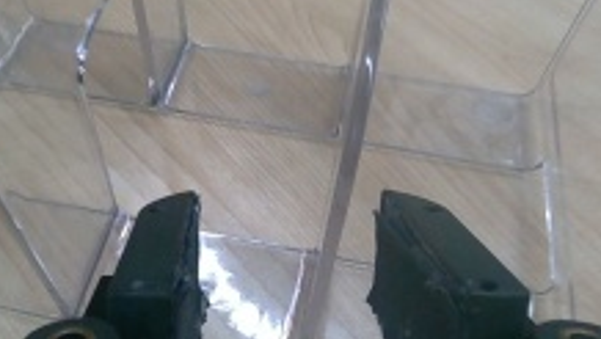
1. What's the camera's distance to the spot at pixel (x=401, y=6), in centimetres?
31.0
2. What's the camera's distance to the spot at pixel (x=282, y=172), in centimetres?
24.3
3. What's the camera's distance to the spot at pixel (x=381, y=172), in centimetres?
24.7
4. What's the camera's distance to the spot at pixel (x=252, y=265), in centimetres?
21.7
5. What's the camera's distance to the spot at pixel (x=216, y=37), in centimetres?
28.8
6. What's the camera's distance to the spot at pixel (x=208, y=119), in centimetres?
25.7
